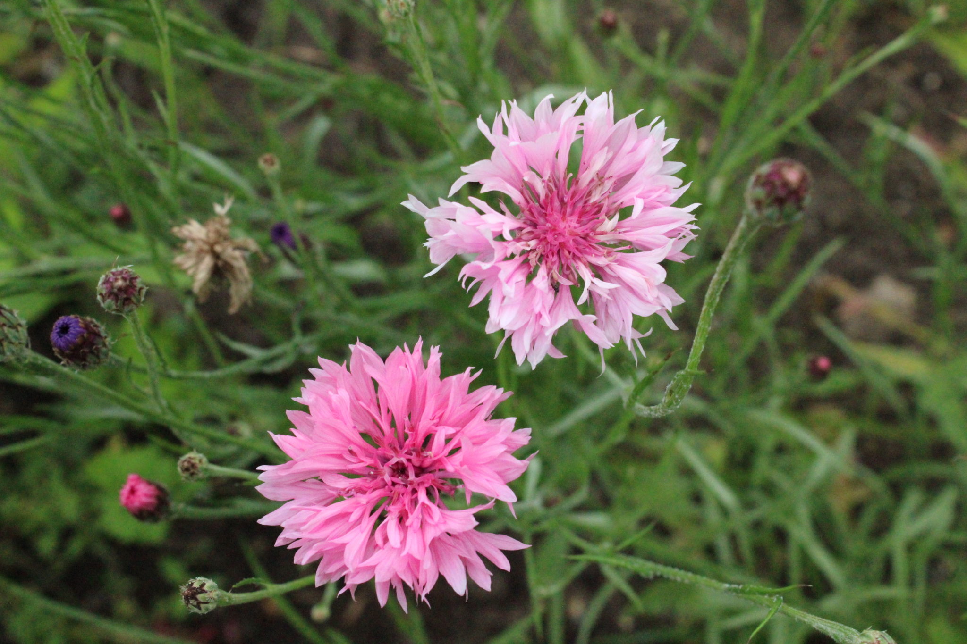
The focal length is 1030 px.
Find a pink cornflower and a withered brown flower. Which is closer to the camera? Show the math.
Pink cornflower: pixel (566, 225), depth ≈ 18.3 cm
Withered brown flower: pixel (216, 257), depth ≈ 20.8 cm
Depths: 18.3 < 20.8
Closer: pink cornflower
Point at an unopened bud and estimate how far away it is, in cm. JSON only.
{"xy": [778, 191], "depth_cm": 15.1}
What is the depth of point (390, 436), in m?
0.178
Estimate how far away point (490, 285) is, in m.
0.168
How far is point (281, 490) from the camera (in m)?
0.168
